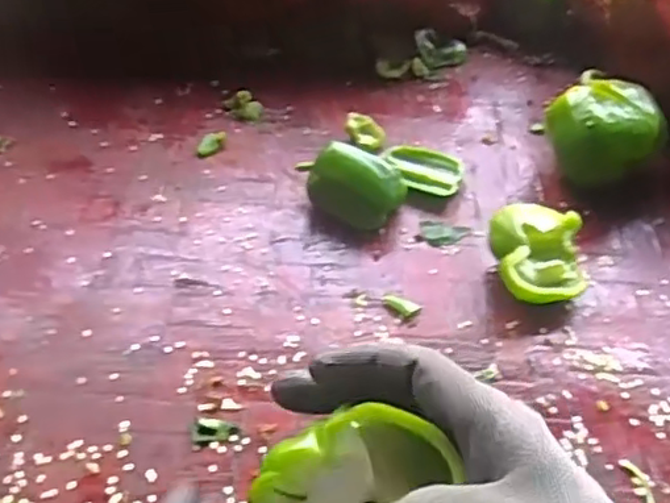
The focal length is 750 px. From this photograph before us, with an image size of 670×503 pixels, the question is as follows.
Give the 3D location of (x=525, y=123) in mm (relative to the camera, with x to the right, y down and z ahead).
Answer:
(179, -120, 697)

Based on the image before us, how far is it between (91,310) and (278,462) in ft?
0.957

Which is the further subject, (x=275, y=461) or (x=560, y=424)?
(x=560, y=424)

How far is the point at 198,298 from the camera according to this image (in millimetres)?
547

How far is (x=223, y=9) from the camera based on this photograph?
78.5cm

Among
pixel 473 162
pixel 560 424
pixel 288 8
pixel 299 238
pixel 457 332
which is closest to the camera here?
pixel 560 424

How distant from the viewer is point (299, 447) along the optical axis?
29.3 centimetres

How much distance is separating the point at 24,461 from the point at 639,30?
1.864 ft

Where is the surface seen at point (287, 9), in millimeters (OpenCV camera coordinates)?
(-46, -236, 739)

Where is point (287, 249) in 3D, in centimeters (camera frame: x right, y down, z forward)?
(-3.6, -0.2, 58.4)

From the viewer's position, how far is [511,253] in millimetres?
535

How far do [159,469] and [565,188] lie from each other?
1.289 feet

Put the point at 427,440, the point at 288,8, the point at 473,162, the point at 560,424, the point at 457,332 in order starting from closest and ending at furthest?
the point at 427,440 → the point at 560,424 → the point at 457,332 → the point at 473,162 → the point at 288,8

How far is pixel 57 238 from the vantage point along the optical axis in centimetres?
58.1

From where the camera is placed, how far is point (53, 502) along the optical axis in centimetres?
44.6

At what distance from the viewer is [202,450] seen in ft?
1.535

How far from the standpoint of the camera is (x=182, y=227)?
0.595 m

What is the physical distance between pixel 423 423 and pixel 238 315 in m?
0.280

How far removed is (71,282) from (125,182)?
0.354ft

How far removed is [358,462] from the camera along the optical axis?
0.941 feet

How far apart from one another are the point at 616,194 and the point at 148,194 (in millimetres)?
390

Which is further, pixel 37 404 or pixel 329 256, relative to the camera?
pixel 329 256

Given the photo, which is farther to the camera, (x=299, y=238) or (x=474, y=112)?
(x=474, y=112)
